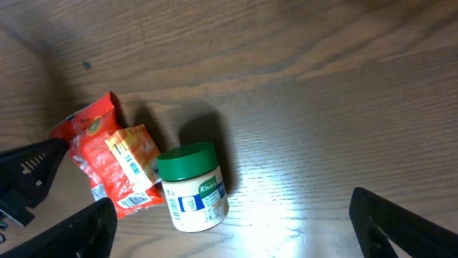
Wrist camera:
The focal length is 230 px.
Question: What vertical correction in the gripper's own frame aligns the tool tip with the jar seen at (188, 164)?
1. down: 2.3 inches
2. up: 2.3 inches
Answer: 1

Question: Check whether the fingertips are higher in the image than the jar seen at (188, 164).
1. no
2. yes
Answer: 1

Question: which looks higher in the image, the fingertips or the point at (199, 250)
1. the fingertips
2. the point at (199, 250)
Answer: 1

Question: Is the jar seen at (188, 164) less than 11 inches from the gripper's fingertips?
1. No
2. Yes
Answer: 2

